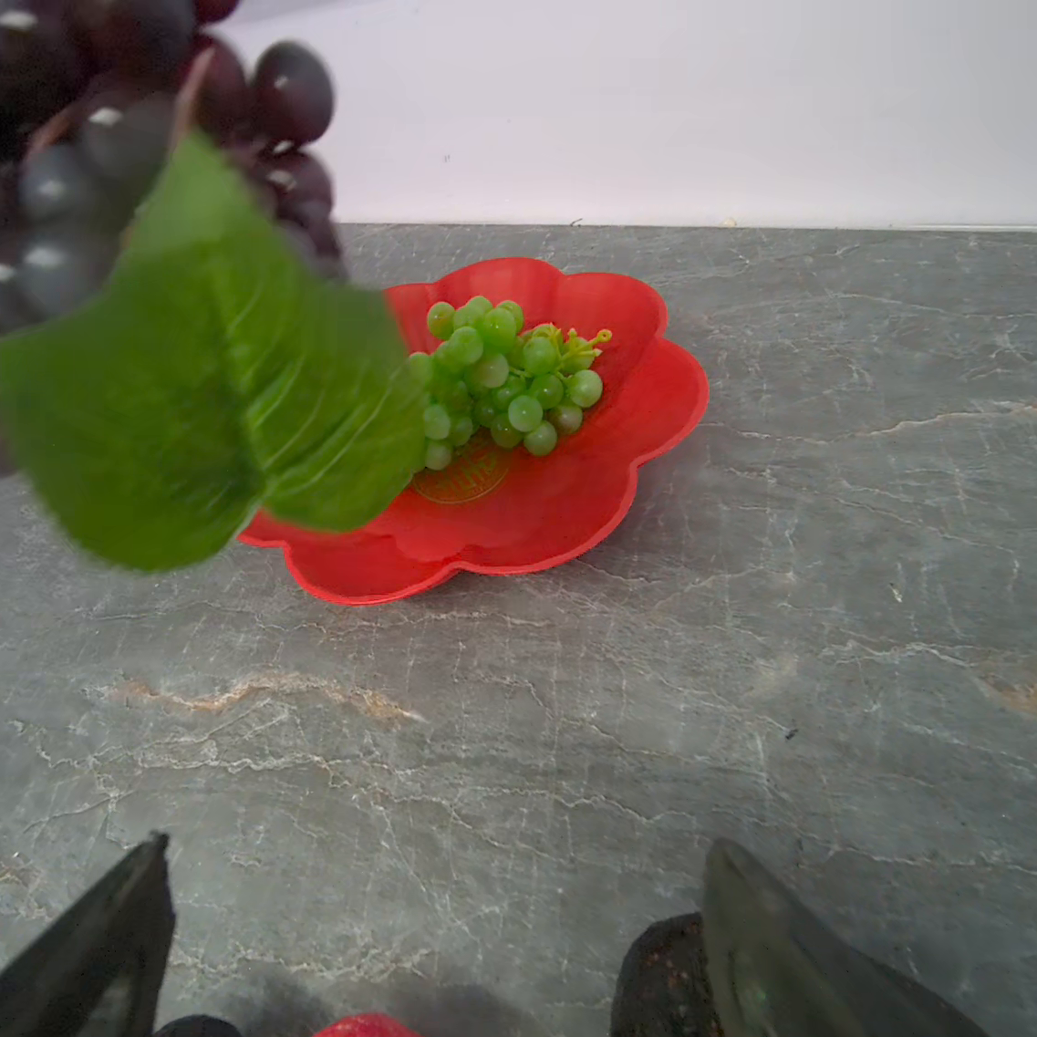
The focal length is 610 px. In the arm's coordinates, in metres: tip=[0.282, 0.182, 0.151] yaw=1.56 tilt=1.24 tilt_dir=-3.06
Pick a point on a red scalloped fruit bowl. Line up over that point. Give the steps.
Red scalloped fruit bowl: pixel (501, 514)
Going straight down, the gripper lands at: (545, 1015)
Offset right in the picture ≈ 0.006 m (measured in the arm's xy plane; from this camera angle, the point appears left of the landing spot)
Offset up in the picture ≈ 0.200 m
Picture right, in the arm's axes = (cos(yaw), sin(yaw)) = (cos(1.56), sin(1.56)) = (0.011, 1.000)
Picture up, in the arm's axes = (-sin(yaw), cos(yaw)) = (-1.000, 0.011)
Move = offset right × picture right + offset up × picture up = 0.006 × (0.011, 1.000) + 0.200 × (-1.000, 0.011) = (-0.200, 0.008) m
Goal = tip + move = (0.282, 0.182) + (-0.200, 0.008) = (0.082, 0.190) m
Length of the move = √((-0.200)² + 0.008²) = 0.200 m
Lined up already (within 0.02 m)? 0.200 ≥ 0.02, so no
